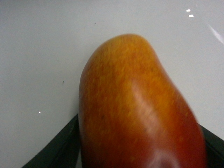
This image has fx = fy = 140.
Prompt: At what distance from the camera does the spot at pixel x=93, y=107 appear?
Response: The camera is 6.6 centimetres from the spot at pixel x=93, y=107.

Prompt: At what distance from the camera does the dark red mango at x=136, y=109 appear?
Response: The camera is 5.9 centimetres from the dark red mango at x=136, y=109.

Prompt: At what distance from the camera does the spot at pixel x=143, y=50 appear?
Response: The camera is 7.6 centimetres from the spot at pixel x=143, y=50.

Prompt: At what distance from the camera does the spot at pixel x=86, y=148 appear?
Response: The camera is 6.5 centimetres from the spot at pixel x=86, y=148.

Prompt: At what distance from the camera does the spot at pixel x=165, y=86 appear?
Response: The camera is 6.9 centimetres from the spot at pixel x=165, y=86.

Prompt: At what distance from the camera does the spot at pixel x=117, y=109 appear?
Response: The camera is 6.0 centimetres from the spot at pixel x=117, y=109.

